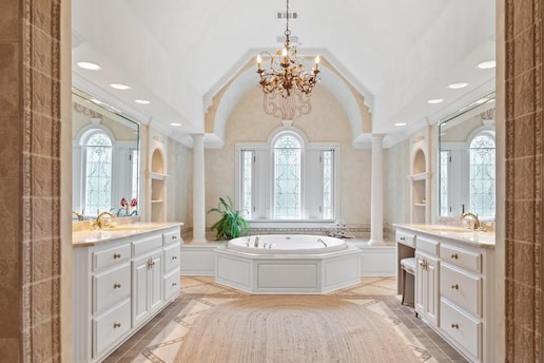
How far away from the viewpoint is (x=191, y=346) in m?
3.04

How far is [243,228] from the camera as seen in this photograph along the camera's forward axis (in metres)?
6.67

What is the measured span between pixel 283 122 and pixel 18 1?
5599mm

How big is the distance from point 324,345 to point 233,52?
13.1ft

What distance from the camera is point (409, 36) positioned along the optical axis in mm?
3798

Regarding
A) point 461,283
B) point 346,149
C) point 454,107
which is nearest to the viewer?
point 461,283

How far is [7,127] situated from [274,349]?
7.74ft

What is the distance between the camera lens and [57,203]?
5.87 feet

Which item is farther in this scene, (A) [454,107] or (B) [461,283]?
(A) [454,107]

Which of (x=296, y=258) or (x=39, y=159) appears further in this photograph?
(x=296, y=258)

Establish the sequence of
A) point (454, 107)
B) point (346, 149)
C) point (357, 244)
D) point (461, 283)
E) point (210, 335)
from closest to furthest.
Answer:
point (461, 283) < point (210, 335) < point (454, 107) < point (357, 244) < point (346, 149)

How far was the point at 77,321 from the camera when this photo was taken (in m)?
2.50

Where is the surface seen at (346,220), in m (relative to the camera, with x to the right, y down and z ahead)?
(1.40, 0.72, 6.91)

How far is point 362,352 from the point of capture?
113 inches

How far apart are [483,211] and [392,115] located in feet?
5.90

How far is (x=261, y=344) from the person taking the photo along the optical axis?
306 centimetres

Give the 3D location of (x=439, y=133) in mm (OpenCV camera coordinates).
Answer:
(2097, -599, 4617)

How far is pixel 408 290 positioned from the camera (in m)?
4.08

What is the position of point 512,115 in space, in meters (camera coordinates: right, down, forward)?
(1.12, -0.30, 1.69)

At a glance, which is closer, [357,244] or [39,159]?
[39,159]

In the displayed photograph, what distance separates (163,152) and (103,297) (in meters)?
3.19

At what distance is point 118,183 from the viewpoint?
418 cm

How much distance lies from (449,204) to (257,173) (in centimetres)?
370
